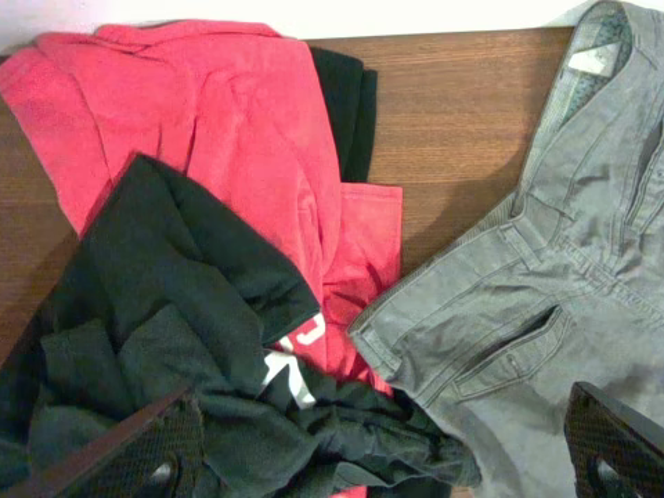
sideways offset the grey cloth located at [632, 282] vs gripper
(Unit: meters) 0.224 to the right
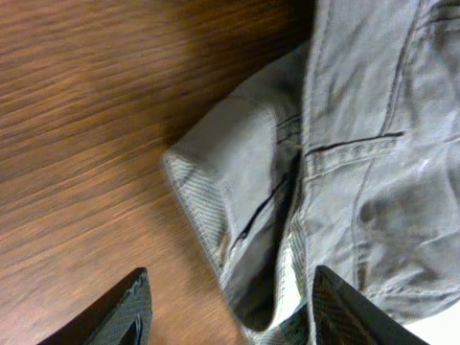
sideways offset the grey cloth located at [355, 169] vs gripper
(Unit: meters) 0.058 to the right
